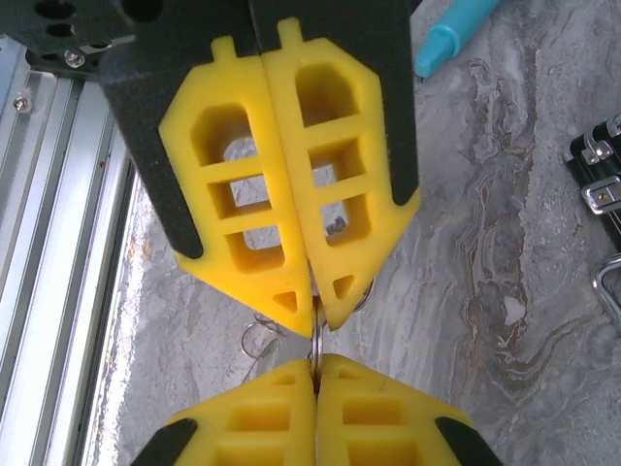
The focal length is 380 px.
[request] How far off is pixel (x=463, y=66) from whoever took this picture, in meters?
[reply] 0.341 m
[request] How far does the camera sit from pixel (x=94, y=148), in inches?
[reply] 11.0 in
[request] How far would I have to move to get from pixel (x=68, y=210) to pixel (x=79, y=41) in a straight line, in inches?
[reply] 8.8 in
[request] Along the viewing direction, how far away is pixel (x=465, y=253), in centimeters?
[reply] 29.6 cm
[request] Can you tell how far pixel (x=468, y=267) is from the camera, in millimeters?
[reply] 294 mm
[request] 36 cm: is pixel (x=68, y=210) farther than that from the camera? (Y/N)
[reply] N
